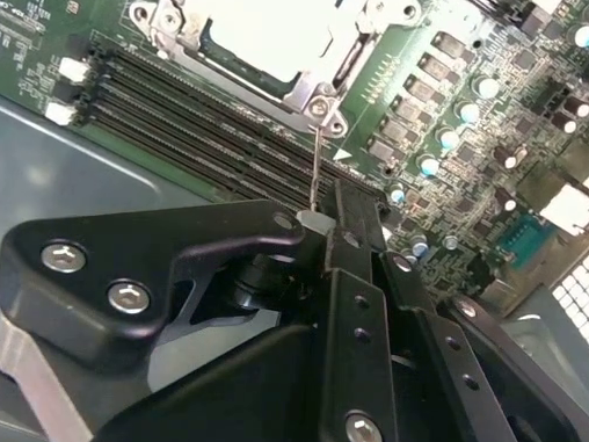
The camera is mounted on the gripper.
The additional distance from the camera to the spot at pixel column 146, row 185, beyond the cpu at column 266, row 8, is 1.5 in.
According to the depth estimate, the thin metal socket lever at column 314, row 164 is 8.5 in from the camera.
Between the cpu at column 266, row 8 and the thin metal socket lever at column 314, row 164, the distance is 2.7 in.
